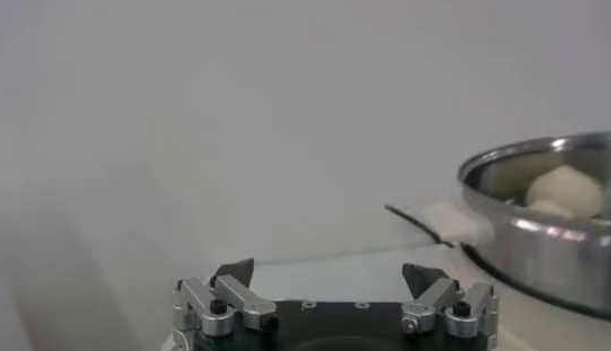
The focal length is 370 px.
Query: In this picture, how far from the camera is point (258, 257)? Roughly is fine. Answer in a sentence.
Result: Looking through the camera, point (258, 257) is about 72 cm away.
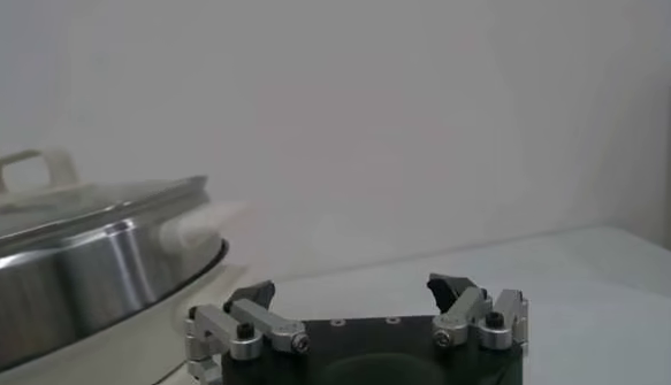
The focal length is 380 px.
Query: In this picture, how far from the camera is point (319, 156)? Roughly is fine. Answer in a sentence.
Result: Looking through the camera, point (319, 156) is about 62 cm away.
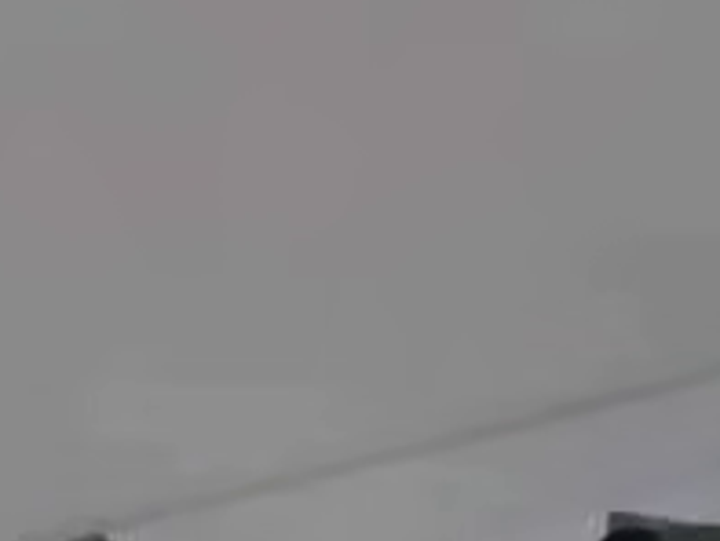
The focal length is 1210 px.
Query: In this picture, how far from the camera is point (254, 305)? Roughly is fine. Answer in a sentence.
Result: Looking through the camera, point (254, 305) is about 61 cm away.
